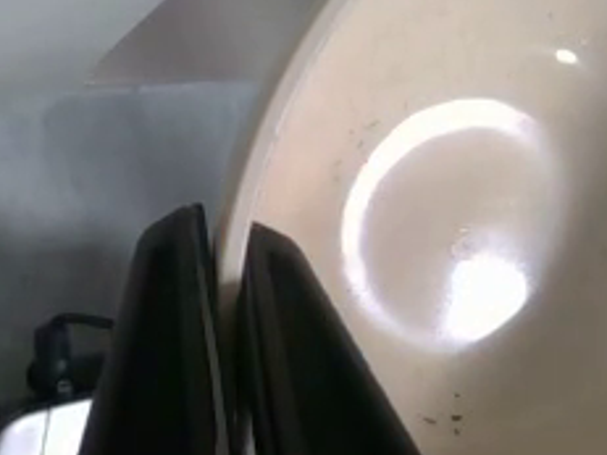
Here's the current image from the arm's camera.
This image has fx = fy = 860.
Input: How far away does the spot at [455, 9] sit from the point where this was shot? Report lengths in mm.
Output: 179mm
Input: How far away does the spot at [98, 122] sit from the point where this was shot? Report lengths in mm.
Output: 789mm
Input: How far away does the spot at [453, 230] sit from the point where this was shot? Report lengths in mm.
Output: 204mm
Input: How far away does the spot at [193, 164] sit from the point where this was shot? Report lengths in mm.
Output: 838mm
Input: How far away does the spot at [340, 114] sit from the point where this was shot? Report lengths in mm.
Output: 175mm
